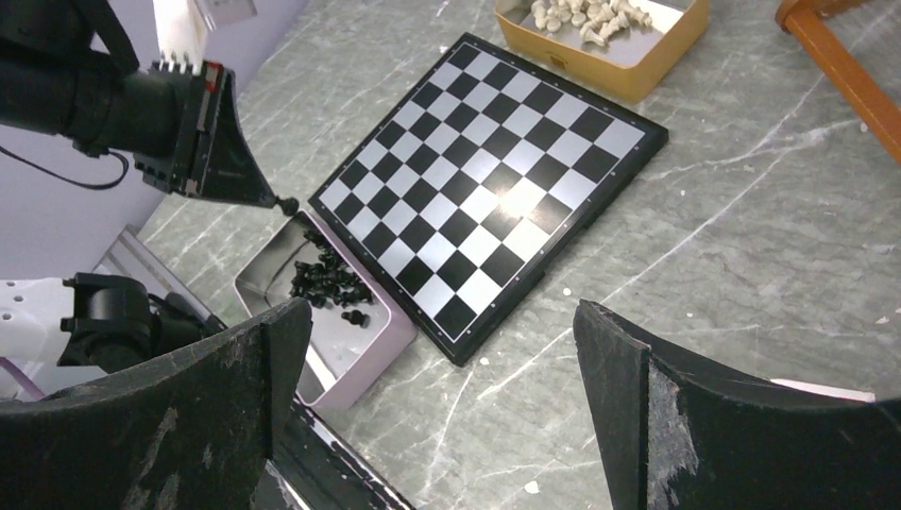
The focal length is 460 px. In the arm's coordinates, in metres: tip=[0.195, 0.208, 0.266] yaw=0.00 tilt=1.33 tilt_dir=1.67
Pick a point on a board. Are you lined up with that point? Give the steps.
Board: pixel (495, 162)
Spot straight below the gripper: (575, 405)
Offset right in the image ≈ -0.052 m
Offset up in the image ≈ 0.234 m
Image right, in the arm's axes = (cos(yaw), sin(yaw)) = (cos(0.00), sin(0.00)) = (1.000, 0.000)
Image up, in the arm's axes = (-sin(yaw), cos(yaw)) = (0.000, 1.000)
Move = offset right × image right + offset up × image up = -0.052 × (1.000, 0.000) + 0.234 × (0.000, 1.000) = (-0.052, 0.234) m
New position = tip + move = (0.195, 0.208) + (-0.052, 0.234) = (0.143, 0.442) m
Length of the move = √((-0.052)² + 0.234²) = 0.240 m
Lined up (within 0.02 m)? 0.240 ≥ 0.02, so no
